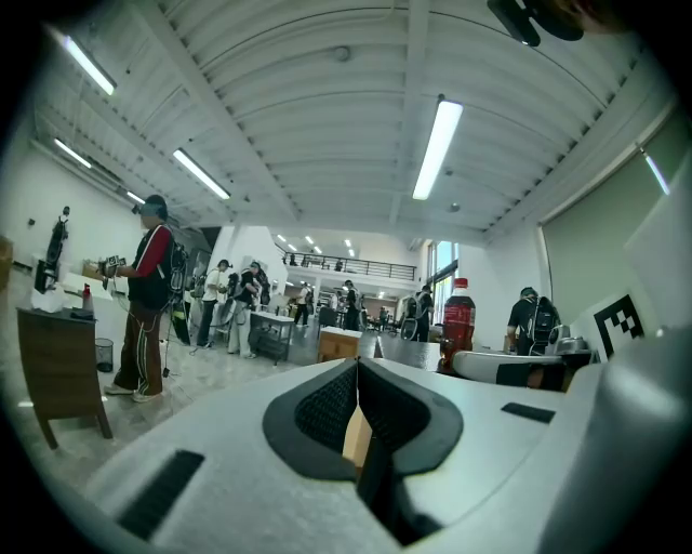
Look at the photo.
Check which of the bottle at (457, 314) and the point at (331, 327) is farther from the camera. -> point at (331, 327)
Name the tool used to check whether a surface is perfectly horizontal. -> A spirit level
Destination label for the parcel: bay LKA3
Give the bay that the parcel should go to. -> LKA3
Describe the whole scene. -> A big indoor space with a white ribbed ceiling and long bright lights is seen through a fisheye lens, with a pale gripper with dark jaws in the foreground. Several people with backpacks stand near tables across the room, and a railed upper level is visible at the back. A bottle of dark drink with a red cap stands to the right of the jaws.
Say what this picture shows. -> A wide-angle view from a gripper shows a large white room where several people wearing backpacks stand around at tables.
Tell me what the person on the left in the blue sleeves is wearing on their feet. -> The sleeves are red, not blue; the shoes are light-coloured.
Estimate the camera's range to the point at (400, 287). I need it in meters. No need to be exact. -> 4.2
